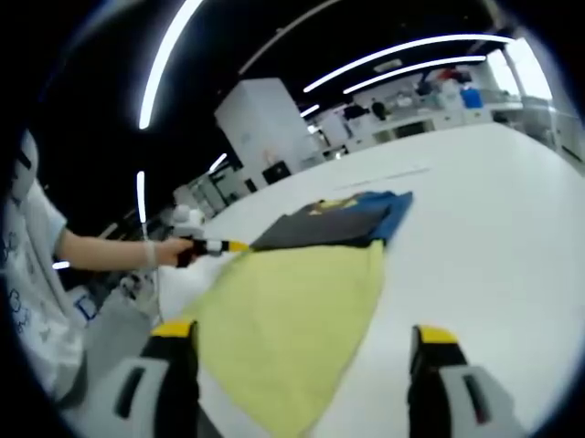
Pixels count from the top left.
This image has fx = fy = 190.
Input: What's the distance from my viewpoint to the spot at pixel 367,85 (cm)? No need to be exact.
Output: about 480 cm
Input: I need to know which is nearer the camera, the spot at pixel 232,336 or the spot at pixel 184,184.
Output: the spot at pixel 232,336
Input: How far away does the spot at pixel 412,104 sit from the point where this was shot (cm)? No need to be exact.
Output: about 381 cm
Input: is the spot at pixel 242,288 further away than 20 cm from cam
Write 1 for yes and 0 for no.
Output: 1
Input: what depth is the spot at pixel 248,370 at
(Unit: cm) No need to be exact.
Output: about 16 cm
